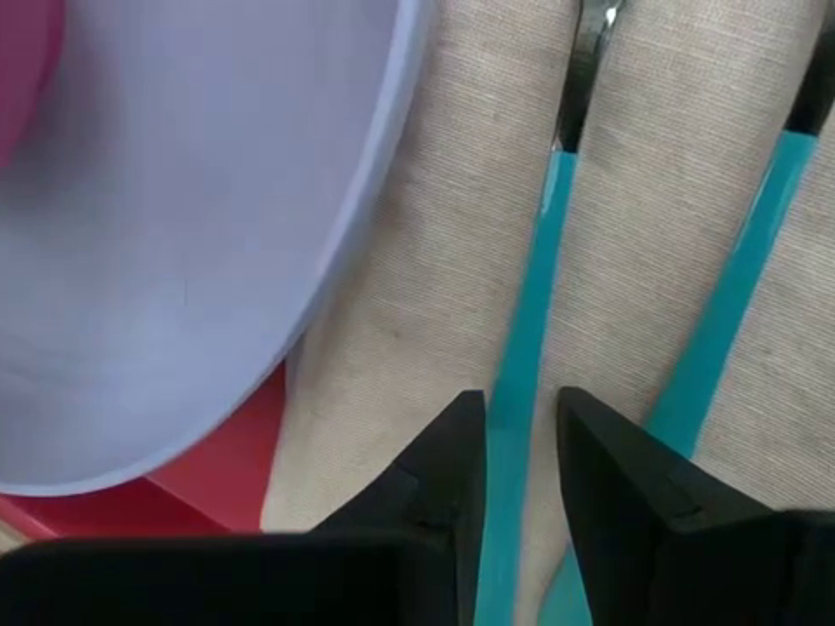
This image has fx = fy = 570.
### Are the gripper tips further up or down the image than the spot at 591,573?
In the image, the gripper tips appear further up.

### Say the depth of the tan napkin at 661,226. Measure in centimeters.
Looks like 10.0 centimetres.

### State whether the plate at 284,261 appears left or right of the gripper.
The plate at 284,261? left.

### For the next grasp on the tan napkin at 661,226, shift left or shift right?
I'd say right.

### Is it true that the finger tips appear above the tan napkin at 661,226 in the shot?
No.

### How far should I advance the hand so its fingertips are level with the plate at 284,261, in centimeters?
About 2.8 centimetres.

